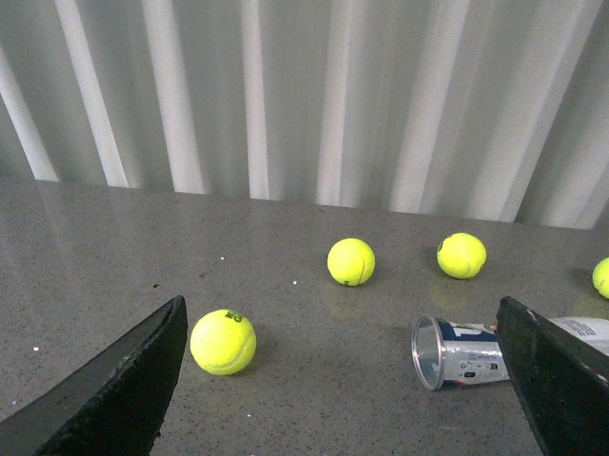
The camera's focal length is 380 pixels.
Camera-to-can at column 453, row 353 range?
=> 36.5 centimeters
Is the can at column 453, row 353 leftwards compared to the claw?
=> no
